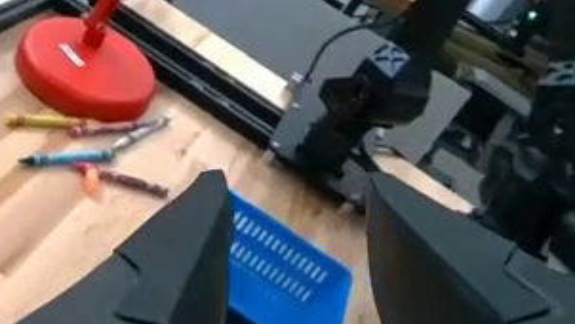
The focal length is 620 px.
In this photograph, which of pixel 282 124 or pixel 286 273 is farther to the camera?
pixel 282 124

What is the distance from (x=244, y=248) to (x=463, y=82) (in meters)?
1.578

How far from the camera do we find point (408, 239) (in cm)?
8.7

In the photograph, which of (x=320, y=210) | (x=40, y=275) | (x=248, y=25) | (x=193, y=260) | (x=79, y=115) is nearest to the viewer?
(x=193, y=260)

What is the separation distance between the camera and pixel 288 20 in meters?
1.655

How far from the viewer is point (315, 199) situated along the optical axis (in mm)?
715

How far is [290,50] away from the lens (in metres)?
1.690

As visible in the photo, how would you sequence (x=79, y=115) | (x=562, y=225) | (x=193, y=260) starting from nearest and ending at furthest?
(x=193, y=260) < (x=562, y=225) < (x=79, y=115)

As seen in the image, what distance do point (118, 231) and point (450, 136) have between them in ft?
5.778

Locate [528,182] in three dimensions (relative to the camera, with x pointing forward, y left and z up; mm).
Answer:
(535, -201, -16)

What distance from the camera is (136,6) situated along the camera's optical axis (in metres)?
0.789

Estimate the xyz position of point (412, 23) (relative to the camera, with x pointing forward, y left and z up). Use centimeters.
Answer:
(63.9, -12.9, 14.4)

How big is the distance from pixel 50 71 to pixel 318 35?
1156mm

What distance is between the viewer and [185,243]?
3.01 inches

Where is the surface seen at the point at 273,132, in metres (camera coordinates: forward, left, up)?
(0.736, 0.018, 0.036)

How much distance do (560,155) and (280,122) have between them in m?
0.328

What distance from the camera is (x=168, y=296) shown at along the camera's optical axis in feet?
0.210

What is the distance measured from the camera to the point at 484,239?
0.270ft

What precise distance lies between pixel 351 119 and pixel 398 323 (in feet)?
1.958

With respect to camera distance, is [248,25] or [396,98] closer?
[396,98]

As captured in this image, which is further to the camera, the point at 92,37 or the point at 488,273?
the point at 92,37

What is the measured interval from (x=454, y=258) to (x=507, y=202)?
1.658 feet

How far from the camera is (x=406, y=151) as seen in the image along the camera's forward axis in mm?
1842
